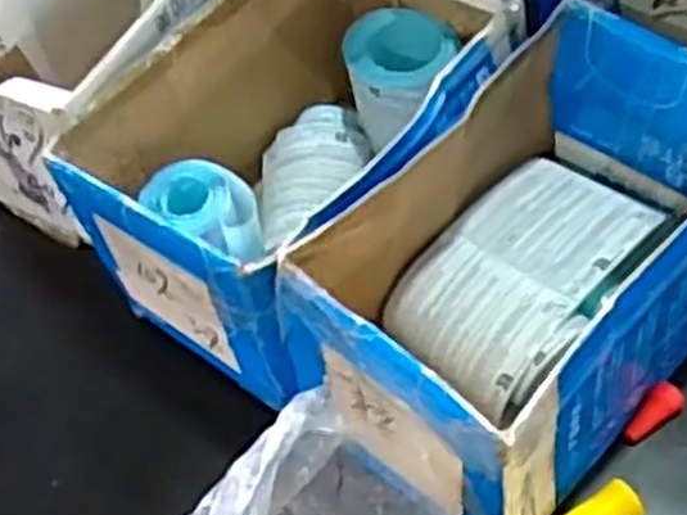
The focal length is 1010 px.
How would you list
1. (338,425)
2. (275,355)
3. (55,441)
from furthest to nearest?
(55,441) > (275,355) > (338,425)

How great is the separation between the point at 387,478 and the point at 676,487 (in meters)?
0.179

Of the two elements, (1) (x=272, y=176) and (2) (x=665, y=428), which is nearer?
(2) (x=665, y=428)

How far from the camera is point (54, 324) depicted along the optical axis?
72.4 cm

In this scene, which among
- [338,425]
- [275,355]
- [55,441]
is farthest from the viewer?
[55,441]

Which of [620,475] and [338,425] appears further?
[620,475]

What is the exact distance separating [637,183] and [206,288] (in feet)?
0.971

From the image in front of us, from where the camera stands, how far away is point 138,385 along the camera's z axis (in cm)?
68.0

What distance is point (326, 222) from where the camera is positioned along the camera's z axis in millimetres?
546

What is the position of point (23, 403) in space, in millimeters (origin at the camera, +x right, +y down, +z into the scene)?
(-218, 100, 689)

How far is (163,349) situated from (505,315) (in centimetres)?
23.7

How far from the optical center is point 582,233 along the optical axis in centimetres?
64.5

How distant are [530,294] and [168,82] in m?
0.264

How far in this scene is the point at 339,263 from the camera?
1.832 feet

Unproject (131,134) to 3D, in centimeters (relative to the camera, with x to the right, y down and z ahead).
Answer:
(-13.4, -7.7, 64.9)

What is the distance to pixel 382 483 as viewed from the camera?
561mm

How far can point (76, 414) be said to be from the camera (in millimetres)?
679

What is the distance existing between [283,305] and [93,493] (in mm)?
208

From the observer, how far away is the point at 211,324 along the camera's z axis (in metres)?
0.632

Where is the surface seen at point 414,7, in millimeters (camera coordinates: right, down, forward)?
(47, -165, 686)

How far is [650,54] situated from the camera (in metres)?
0.590

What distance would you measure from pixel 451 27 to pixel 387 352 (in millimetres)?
268

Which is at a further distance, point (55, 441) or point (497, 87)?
point (55, 441)
